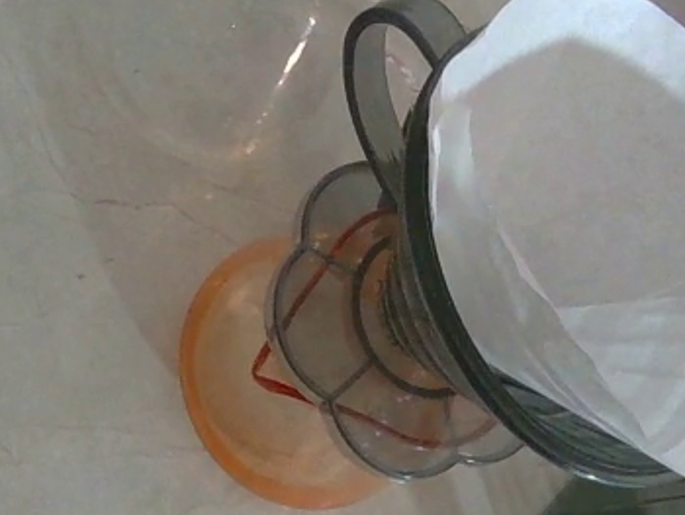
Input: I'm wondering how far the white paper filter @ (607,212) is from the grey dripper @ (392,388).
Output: 7.4 centimeters
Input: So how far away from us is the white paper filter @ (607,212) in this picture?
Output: 19.3 centimeters
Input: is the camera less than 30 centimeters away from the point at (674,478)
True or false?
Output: true
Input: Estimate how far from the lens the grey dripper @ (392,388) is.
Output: 21.0 centimeters
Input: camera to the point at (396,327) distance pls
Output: 20.0 centimeters
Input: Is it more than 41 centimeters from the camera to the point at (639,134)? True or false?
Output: false
